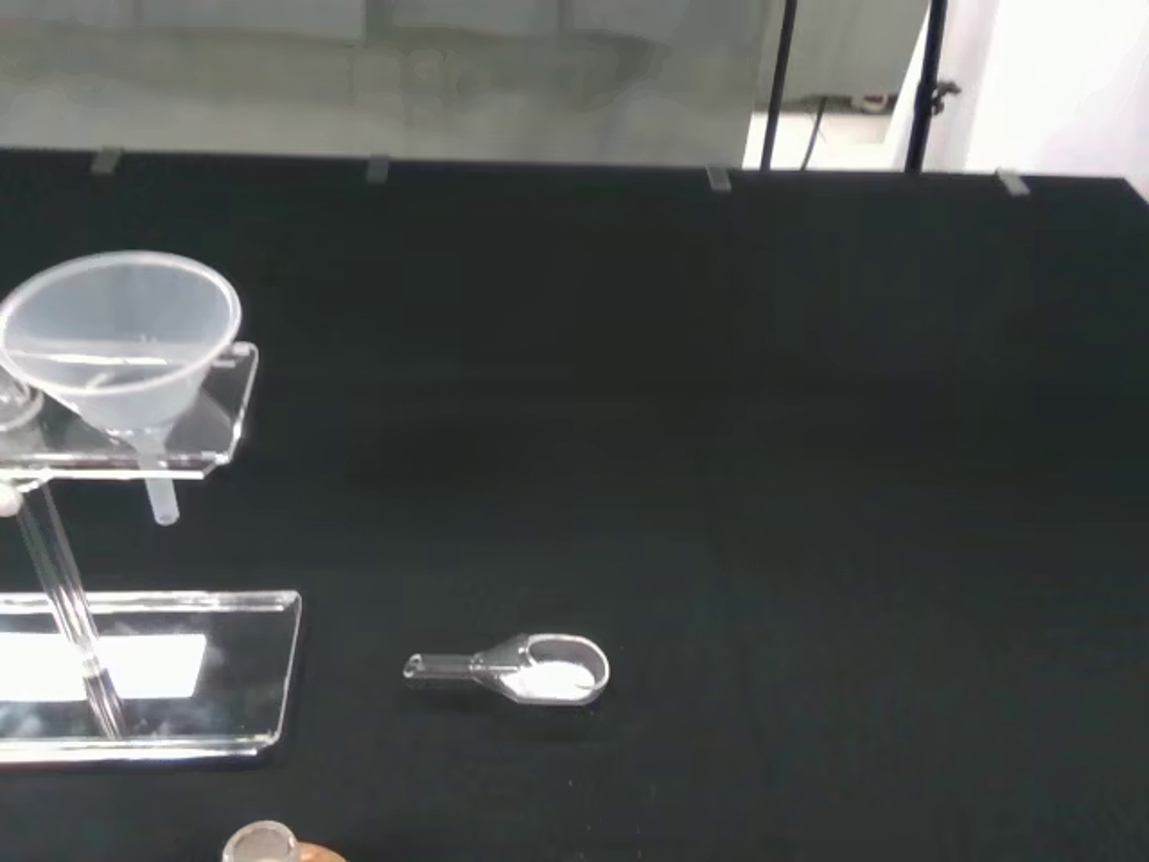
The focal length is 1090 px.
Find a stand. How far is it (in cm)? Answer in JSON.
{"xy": [110, 674], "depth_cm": 56.5}
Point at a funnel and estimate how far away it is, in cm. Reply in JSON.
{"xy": [117, 333], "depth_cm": 46.9}
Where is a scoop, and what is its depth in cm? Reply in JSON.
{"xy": [532, 668], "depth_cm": 57.7}
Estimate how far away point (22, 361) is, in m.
0.428
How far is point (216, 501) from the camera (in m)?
0.666
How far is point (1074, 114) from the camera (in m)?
1.199
